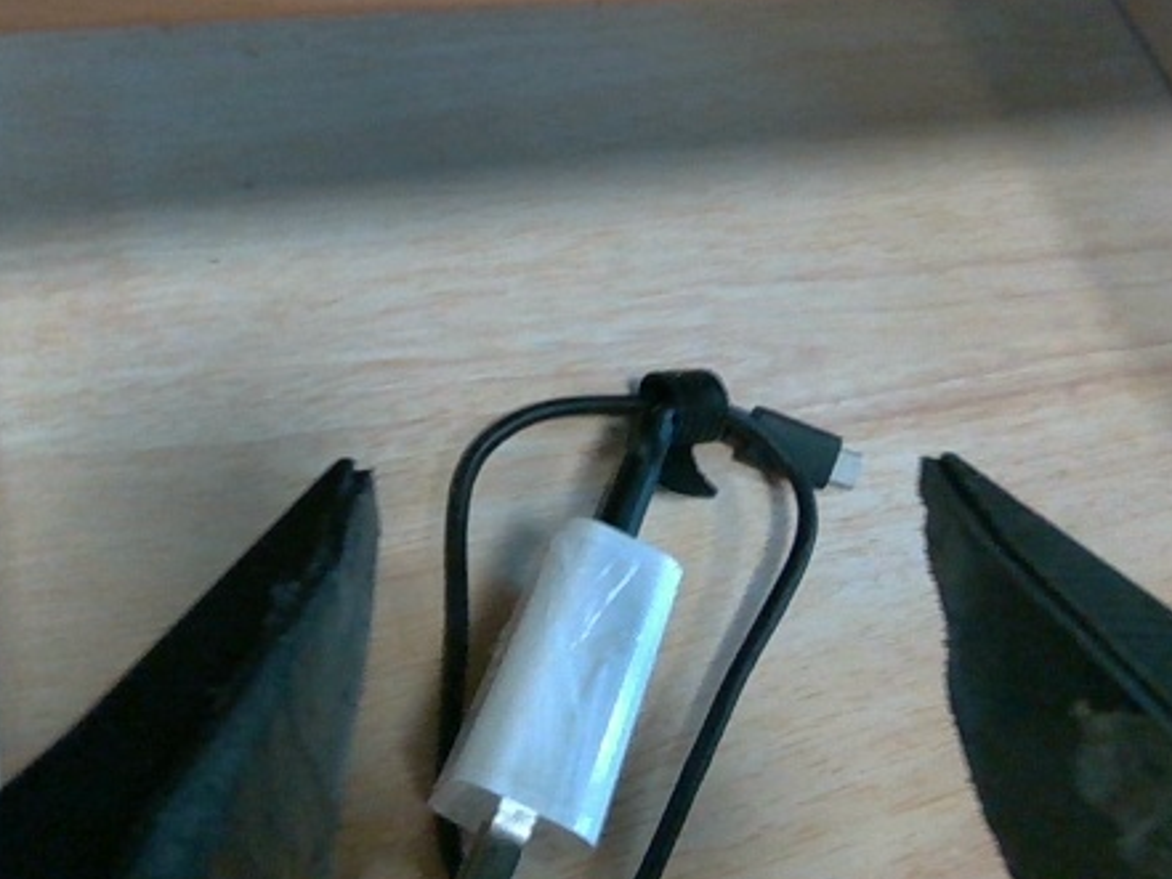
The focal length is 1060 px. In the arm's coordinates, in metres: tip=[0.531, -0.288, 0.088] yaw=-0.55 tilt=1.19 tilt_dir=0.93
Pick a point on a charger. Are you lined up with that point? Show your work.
Charger: at (562, 683)
Spot straight below the gripper: (471, 729)
Error right in the picture ≈ 0.014 m
Error up in the picture ≈ 0.008 m
Picture right, in the arm's axes = (cos(yaw), sin(yaw)) = (cos(-0.55), sin(-0.55)) = (0.853, -0.523)
Picture up, in the arm's axes = (-sin(yaw), cos(yaw)) = (0.523, 0.853)
Move = error right × picture right + error up × picture up = 0.014 × (0.853, -0.523) + 0.008 × (0.523, 0.853) = (0.016, 0.000) m
New position = tip + move = (0.531, -0.288) + (0.016, 0.000) = (0.547, -0.288) m
Distance to move = √(0.016² + 0.000²) = 0.016 m
Lined up (within 0.02 m)? 0.016 < 0.02, so yes
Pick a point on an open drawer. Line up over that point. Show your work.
Open drawer: at (485, 285)
Spot straight below the gripper: (471, 729)
Error right in the picture ≈ 0.003 m
Error up in the picture ≈ 0.108 m
Picture right, in the arm's axes = (cos(yaw), sin(yaw)) = (cos(-0.55), sin(-0.55)) = (0.853, -0.523)
Picture up, in the arm's axes = (-sin(yaw), cos(yaw)) = (0.523, 0.853)
Move = error right × picture right + error up × picture up = 0.003 × (0.853, -0.523) + 0.108 × (0.523, 0.853) = (0.059, 0.091) m
New position = tip + move = (0.531, -0.288) + (0.059, 0.091) = (0.590, -0.197) m
Distance to move = √(0.059² + 0.091²) = 0.108 m
Lined up before the move (within 0.02 m)? 0.108 ≥ 0.02, so no
